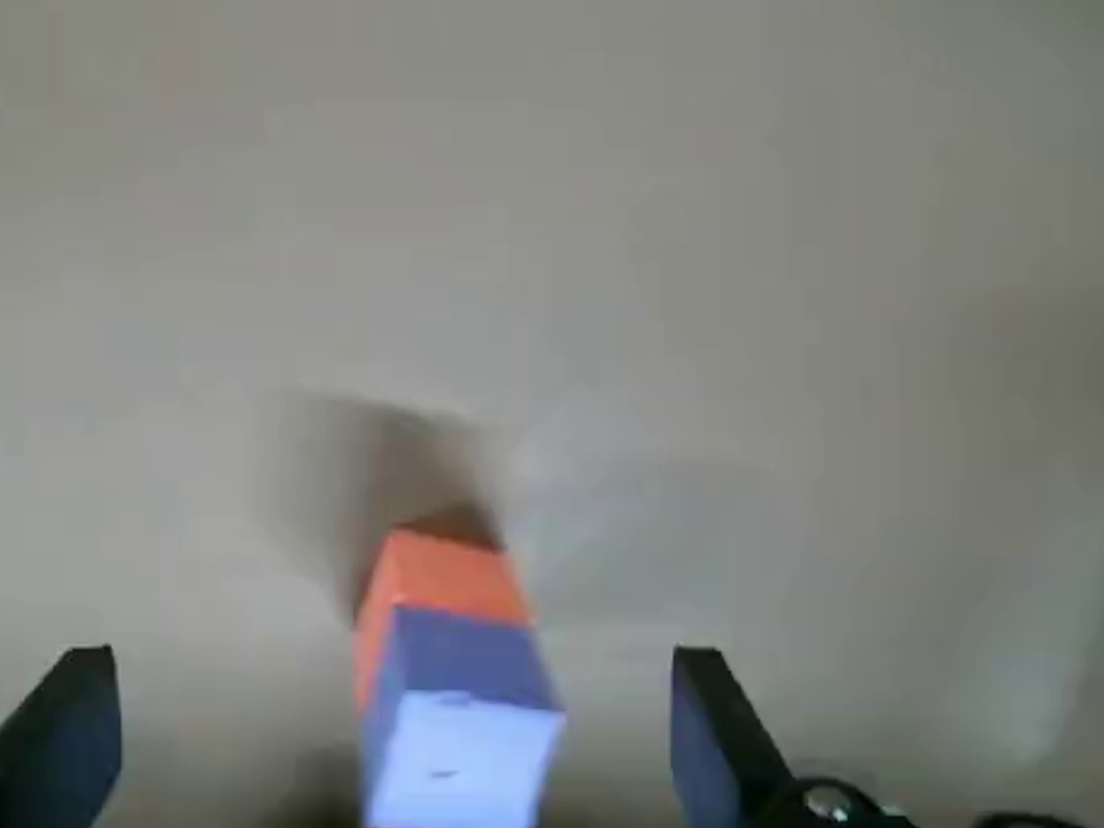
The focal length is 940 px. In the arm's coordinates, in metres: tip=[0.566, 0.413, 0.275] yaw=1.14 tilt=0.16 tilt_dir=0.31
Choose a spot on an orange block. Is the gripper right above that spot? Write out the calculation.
Orange block: at (444, 589)
Going straight down, the gripper lands at: (368, 309)
Error right in the image ≈ 0.028 m
Error up in the image ≈ -0.114 m
Image right, in the arm's axes = (cos(yaw), sin(yaw)) = (cos(1.14), sin(1.14)) = (0.418, 0.909)
Image up, in the arm's axes = (-sin(yaw), cos(yaw)) = (-0.909, 0.418)
Move = error right * image right + error up * image up = 0.028 * (0.418, 0.909) + (-0.114) * (-0.909, 0.418) = (0.115, -0.022) m
Target = tip + move = (0.566, 0.413) + (0.115, -0.022) = (0.681, 0.391) m
Distance to move = sqrt(0.115^2 + (-0.022)^2) = 0.117 m
Lined up (within 0.02 m)? 0.117 >= 0.02, so no
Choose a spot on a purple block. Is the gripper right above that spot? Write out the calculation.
Purple block: at (456, 751)
Going straight down, the gripper lands at: (368, 309)
Error right in the image ≈ 0.025 m
Error up in the image ≈ -0.139 m
Image right, in the arm's axes = (cos(yaw), sin(yaw)) = (cos(1.14), sin(1.14)) = (0.418, 0.909)
Image up, in the arm's axes = (-sin(yaw), cos(yaw)) = (-0.909, 0.418)
Move = error right * image right + error up * image up = 0.025 * (0.418, 0.909) + (-0.139) * (-0.909, 0.418) = (0.137, -0.035) m
Target = tip + move = (0.566, 0.413) + (0.137, -0.035) = (0.703, 0.378) m
Distance to move = sqrt(0.137^2 + (-0.035)^2) = 0.141 m
Lined up (within 0.02 m)? 0.141 >= 0.02, so no
